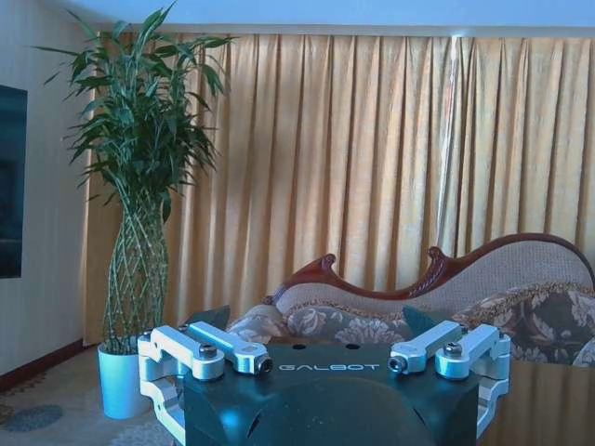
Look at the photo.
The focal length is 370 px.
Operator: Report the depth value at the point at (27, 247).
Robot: 218 centimeters
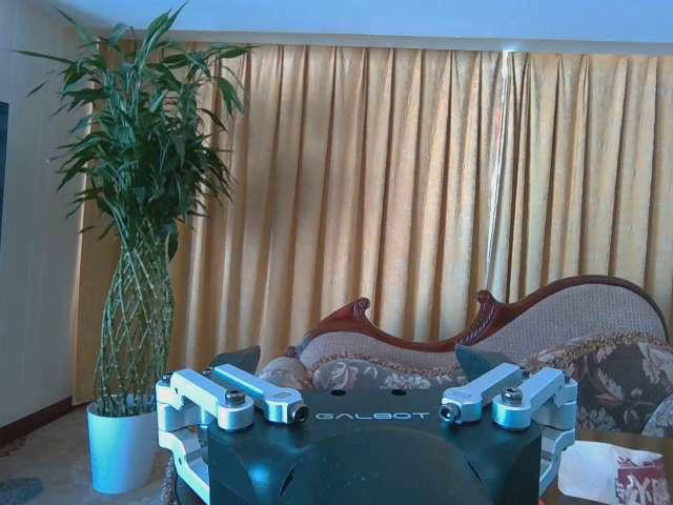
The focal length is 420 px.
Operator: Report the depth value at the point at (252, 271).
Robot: 252 centimeters
